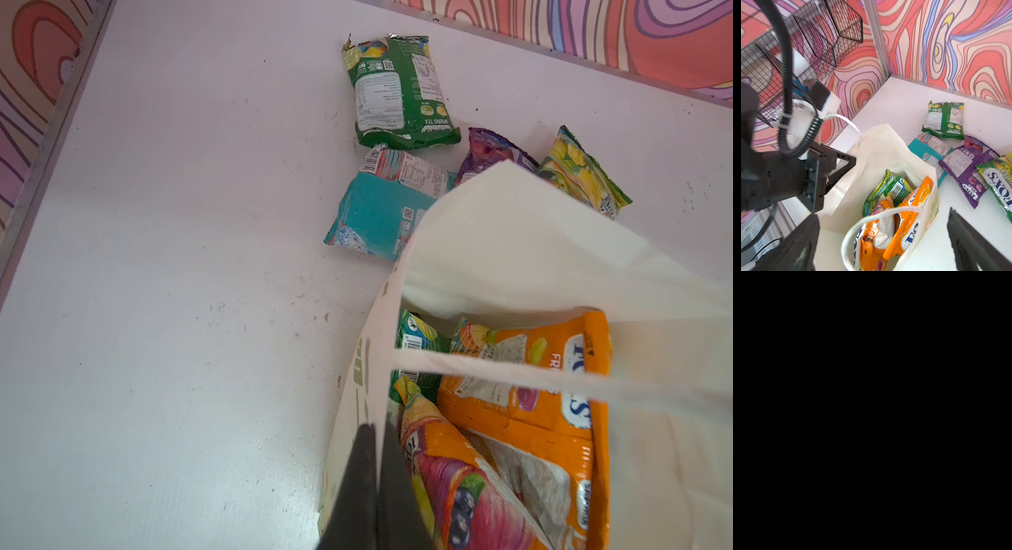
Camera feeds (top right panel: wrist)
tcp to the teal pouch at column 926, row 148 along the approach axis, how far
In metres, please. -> 0.348
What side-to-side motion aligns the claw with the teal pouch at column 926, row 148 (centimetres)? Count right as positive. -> 13.6
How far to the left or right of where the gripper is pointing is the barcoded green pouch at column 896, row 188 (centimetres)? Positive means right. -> 3.0
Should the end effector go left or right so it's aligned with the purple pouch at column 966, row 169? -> right
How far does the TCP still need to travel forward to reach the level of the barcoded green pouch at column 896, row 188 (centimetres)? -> 20.1
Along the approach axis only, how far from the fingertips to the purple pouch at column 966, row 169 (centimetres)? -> 26.8
